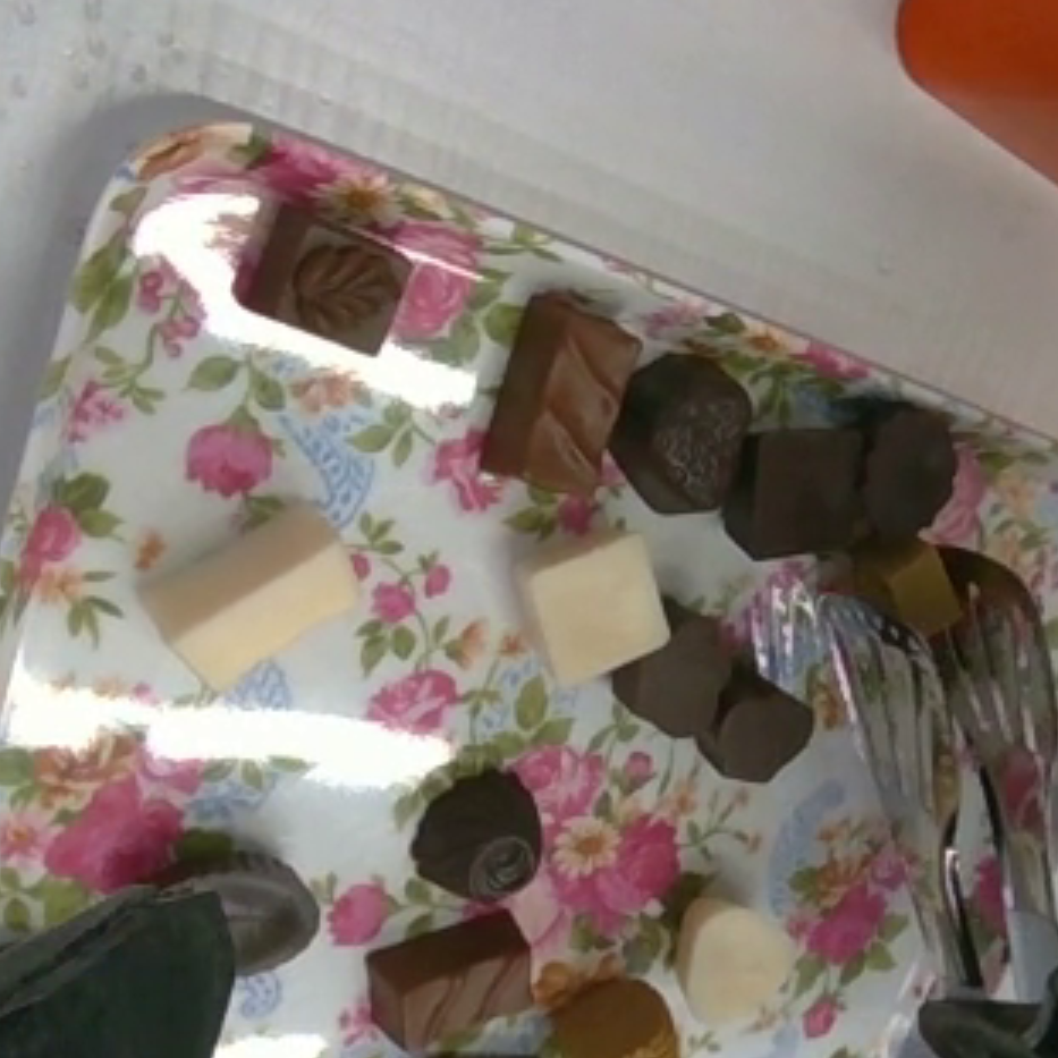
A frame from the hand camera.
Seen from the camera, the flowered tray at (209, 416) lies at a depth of 0.267 metres.
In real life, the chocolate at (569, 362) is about 0.034 metres long.
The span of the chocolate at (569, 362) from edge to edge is 0.022 metres.
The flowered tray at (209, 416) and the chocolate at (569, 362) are 0.068 metres apart.
